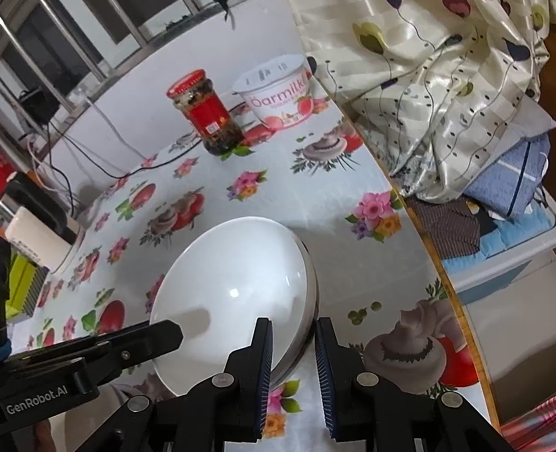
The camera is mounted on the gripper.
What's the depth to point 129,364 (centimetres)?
12.0 centimetres, roughly.
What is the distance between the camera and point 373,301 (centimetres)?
It's roughly 18.9 centimetres from the lens.
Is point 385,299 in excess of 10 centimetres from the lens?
yes
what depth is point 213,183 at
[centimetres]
The depth is 38.4 centimetres.
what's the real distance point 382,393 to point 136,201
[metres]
About 0.520 metres apart.
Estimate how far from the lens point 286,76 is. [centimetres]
Somewhere near 33.1 centimetres.
